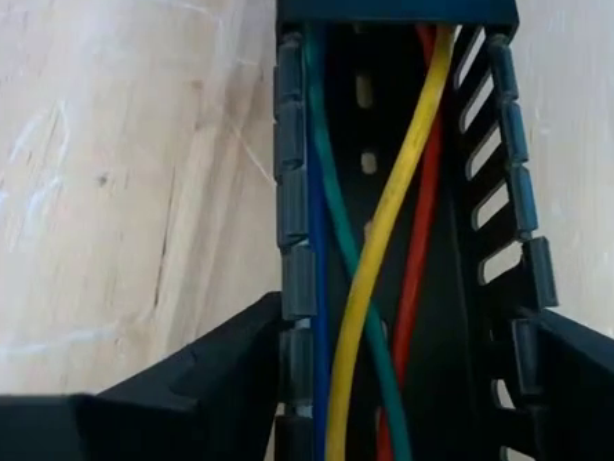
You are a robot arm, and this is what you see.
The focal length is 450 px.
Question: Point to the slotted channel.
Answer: <518, 210>

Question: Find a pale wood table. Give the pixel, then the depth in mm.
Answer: <61, 195>, 134 mm

